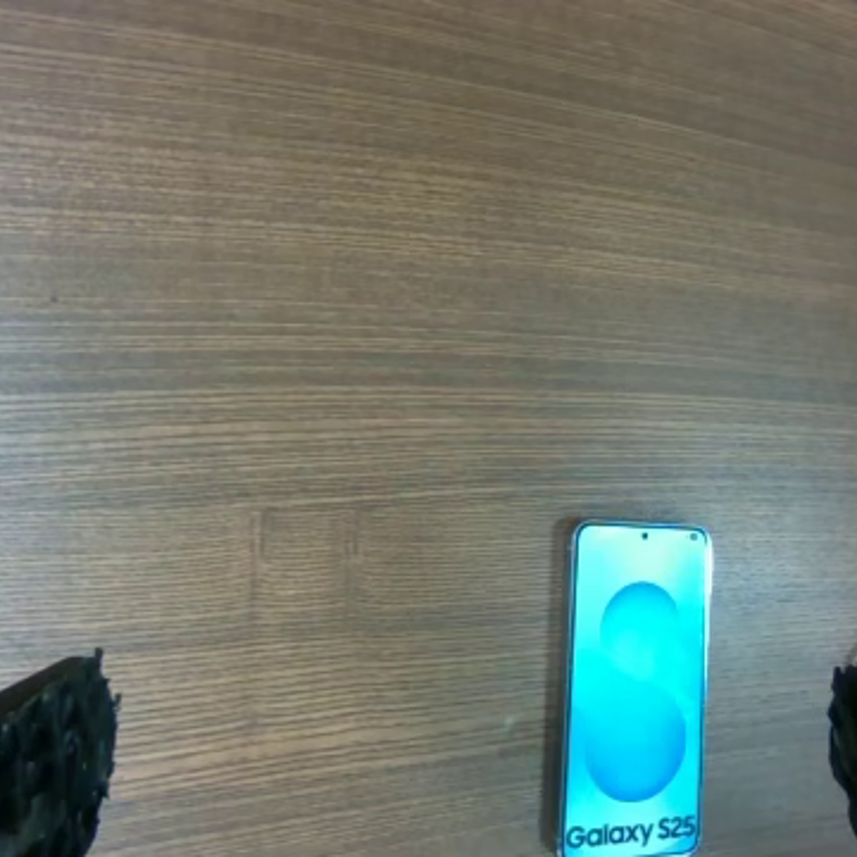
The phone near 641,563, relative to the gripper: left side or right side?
right

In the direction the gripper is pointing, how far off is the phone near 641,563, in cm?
~21.2 cm

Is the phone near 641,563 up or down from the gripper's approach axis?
down

